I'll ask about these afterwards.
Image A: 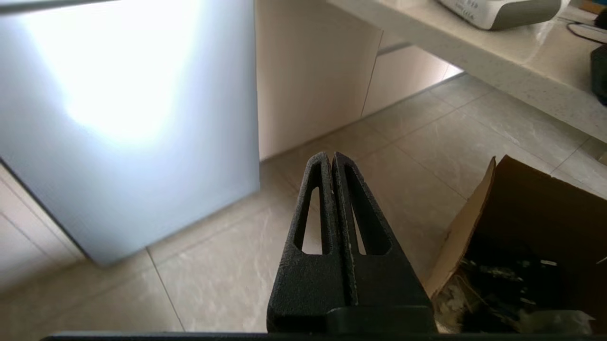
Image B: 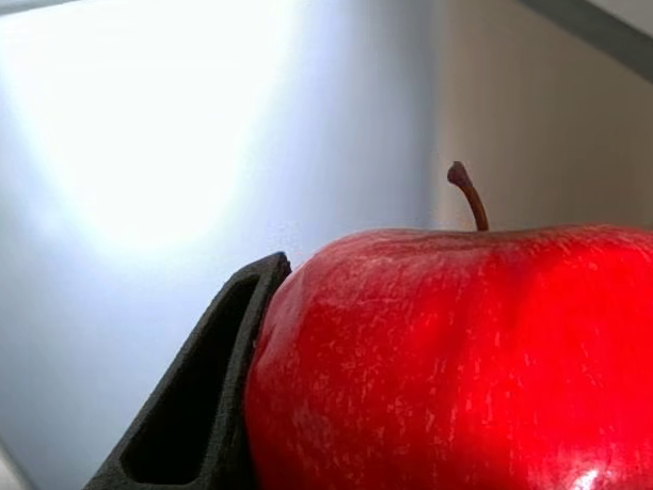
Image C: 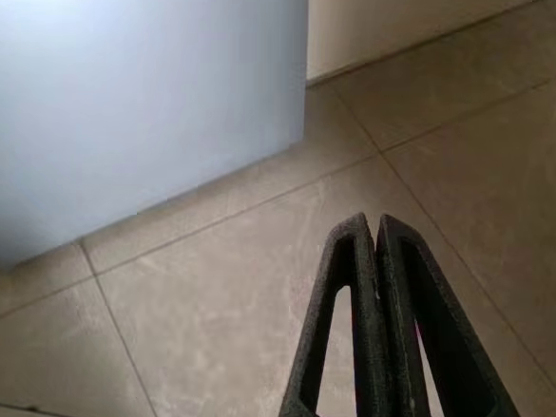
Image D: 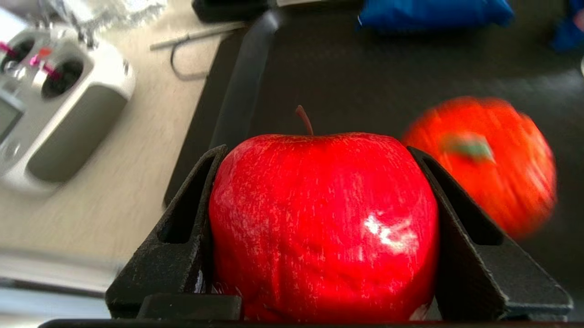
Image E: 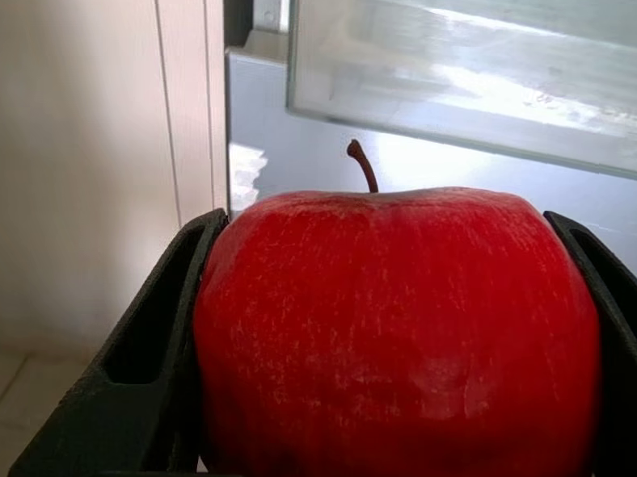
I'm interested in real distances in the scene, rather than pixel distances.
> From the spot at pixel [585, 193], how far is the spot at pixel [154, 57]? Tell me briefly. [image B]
Around 32.7 inches.
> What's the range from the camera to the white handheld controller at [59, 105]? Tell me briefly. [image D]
Roughly 10.6 inches from the viewpoint.
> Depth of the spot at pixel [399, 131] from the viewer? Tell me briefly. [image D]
About 9.3 inches from the camera.
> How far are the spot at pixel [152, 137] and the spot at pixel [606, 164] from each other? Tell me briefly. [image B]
Roughly 32.5 inches.
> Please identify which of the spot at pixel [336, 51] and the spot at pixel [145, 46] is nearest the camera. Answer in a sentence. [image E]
That would be the spot at pixel [336, 51].
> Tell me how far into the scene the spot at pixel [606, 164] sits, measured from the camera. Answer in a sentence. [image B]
The spot at pixel [606, 164] sits about 47.5 inches away.
